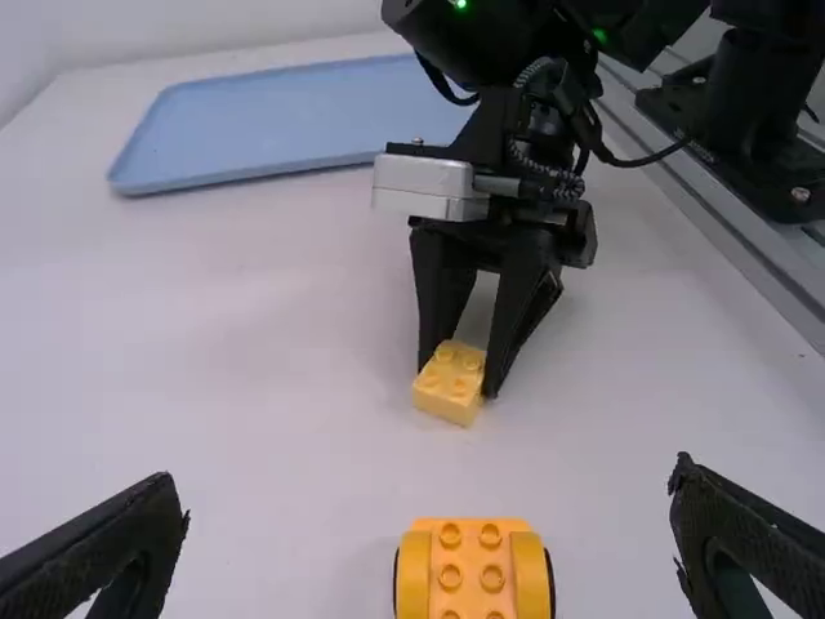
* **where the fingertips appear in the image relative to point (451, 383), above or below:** below
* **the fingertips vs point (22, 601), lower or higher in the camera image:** higher
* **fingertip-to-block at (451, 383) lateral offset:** 14 millimeters right
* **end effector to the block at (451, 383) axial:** 148 millimeters
